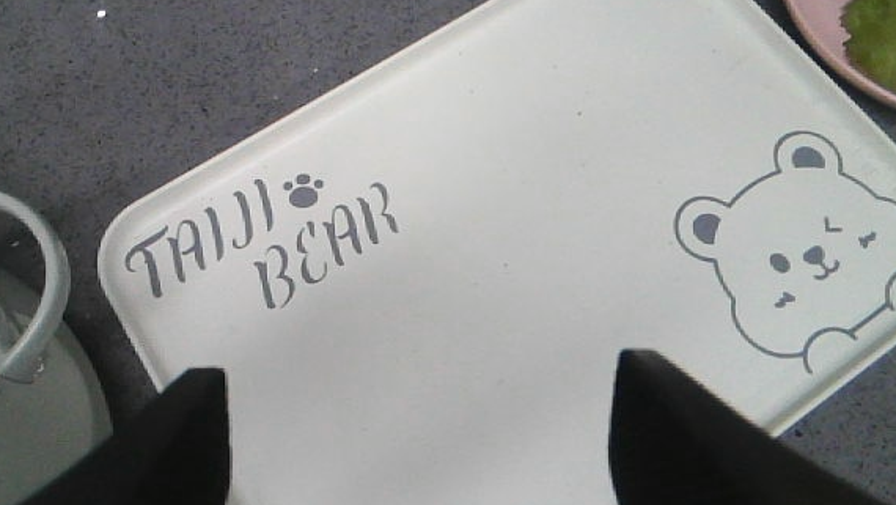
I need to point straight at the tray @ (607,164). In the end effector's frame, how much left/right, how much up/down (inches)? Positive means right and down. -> (+4.2, +2.2)
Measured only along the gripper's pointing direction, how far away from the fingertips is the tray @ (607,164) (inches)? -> 11.5
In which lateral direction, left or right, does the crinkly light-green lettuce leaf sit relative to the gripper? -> right
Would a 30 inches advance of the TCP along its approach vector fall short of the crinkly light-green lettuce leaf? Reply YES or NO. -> NO
